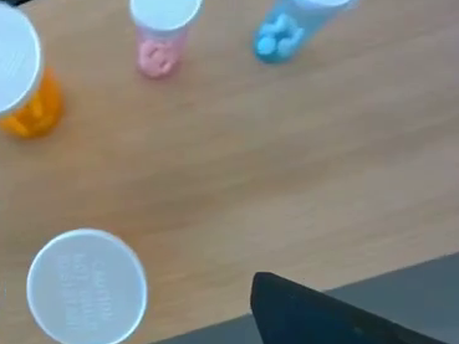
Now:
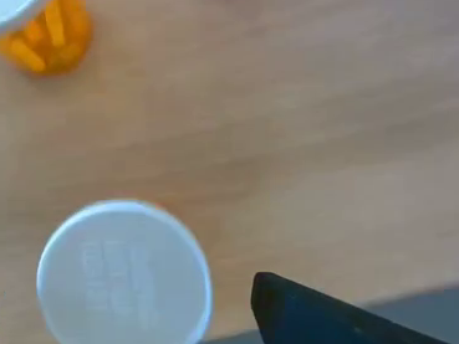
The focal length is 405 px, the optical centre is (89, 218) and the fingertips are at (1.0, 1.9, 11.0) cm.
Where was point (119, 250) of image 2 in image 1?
[84, 262]
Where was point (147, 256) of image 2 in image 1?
[104, 268]
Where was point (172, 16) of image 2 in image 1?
[123, 95]
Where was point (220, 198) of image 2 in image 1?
[167, 227]
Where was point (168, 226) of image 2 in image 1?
[118, 247]
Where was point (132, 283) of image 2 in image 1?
[94, 284]
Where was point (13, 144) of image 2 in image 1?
[2, 190]
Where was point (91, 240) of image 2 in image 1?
[64, 254]
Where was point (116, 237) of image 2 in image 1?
[81, 252]
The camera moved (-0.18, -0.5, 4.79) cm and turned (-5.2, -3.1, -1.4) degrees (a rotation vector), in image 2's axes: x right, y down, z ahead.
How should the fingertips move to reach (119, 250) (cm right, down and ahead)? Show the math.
Same point in image 1: (84, 262)
Lens distortion: small
With the camera's turn undone = (84, 262) rotated by (5.2, 3.1, 1.4) degrees = (105, 225)
Disparity in y = 225 − 250 = -25 px
Pixels from centre = 225 − 218 = 7 px
Depth = (focal length × move down − pixels from centre × move ahead) ÷ disparity = (405 × (-0.5) − 7 × 4.79) ÷ (-25) = (-202.5 − 33.53) ÷ (-25) = -236.03 ÷ (-25) = 9.4 cm
Right of the camera = (x − centre x) × depth ÷ focal length = (119 − 89) × 9.4 ÷ 405 = 0.7 cm
Down from the camera = (y − centre y) × depth ÷ focal length = (250 − 218) × 9.4 ÷ 405 = 0.7 cm
From the fingertips = (right, down, depth) − fingertips = (0.7, 0.7, 9.4) − (1.0, 1.9, 11.0) = (-0.3, -1.2, -1.6) cm
Is that point where the fingertips would close? maybe
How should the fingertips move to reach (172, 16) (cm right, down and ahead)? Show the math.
Same point in image 1: (123, 95)
Lens distortion: small
With the camera's turn undone = (123, 95) rotated by (5.2, 3.1, 1.4) degrees = (150, 54)
Disparity in y = 54 − 16 = 38 px
Pixels from centre = 54 − 218 = -164 px
Depth = (focal length × move down − pixels from centre × move ahead) ÷ disparity = (405 × (-0.5) − (-164) × 4.79) ÷ 38 = (-202.5 − (-785.56)) ÷ 38 = 583.06 ÷ 38 = 15.3 cm
Right of the camera = (x − centre x) × depth ÷ focal length = (172 − 89) × 15.3 ÷ 405 = 3.1 cm
Down from the camera = (y − centre y) × depth ÷ focal length = (16 − 218) × 15.3 ÷ 405 = -7.6 cm
From the fingertips = (right, down, depth) − fingertips = (3.1, -7.6, 15.3) − (1.0, 1.9, 11.0) = (2.1, -9.5, 4.3) cm
Is that point where the fingertips would close? no
